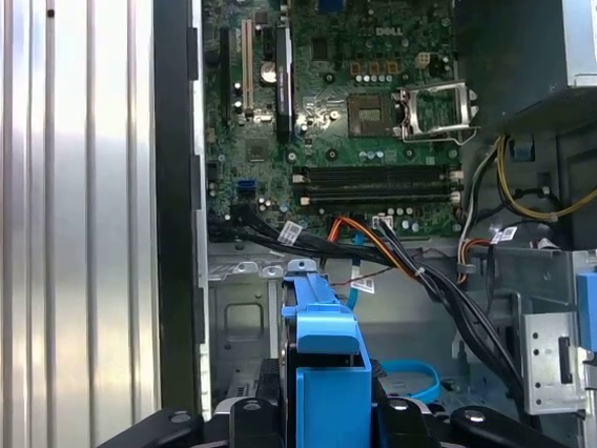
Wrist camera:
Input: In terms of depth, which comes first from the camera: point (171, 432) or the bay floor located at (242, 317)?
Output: I'd say point (171, 432).
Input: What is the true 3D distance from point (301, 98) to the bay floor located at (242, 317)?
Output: The distance is about 9 inches.
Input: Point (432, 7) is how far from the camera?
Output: Approximately 16 inches.
